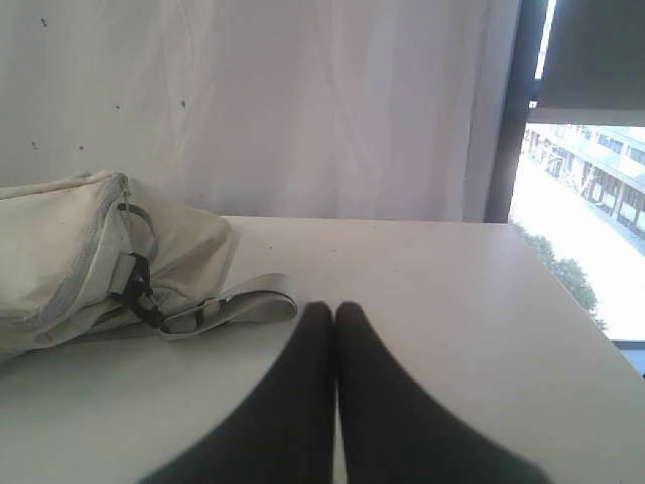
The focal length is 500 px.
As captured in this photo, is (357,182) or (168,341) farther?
(357,182)

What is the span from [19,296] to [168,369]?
0.13 meters

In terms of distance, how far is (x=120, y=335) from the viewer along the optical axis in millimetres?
478

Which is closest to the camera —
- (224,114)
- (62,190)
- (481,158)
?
(62,190)

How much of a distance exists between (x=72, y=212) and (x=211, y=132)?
0.29 meters

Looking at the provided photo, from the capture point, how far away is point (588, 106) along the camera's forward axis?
1052mm

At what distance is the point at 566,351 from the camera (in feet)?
1.57

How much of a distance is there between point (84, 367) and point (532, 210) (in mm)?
1063

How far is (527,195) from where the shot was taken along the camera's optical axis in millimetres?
1189

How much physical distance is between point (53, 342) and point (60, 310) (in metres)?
0.04

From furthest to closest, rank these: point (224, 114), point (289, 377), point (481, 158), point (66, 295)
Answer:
point (481, 158) > point (224, 114) > point (66, 295) > point (289, 377)

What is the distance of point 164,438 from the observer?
0.37m

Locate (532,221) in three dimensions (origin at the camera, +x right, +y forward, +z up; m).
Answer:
(0.515, 1.217, -0.002)

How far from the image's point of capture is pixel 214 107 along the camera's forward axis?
2.463 feet

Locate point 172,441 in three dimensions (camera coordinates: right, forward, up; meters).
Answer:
(-0.108, 0.366, -0.161)

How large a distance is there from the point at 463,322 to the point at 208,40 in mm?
517

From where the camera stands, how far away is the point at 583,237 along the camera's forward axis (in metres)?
1.24

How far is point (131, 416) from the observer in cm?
38.6

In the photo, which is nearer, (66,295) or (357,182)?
(66,295)

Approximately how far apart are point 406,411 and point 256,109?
71.5 cm

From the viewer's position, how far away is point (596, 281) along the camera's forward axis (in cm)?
129.3

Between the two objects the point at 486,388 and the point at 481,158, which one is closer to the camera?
the point at 486,388

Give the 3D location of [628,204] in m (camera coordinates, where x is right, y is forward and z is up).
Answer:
(0.743, 1.213, 0.039)
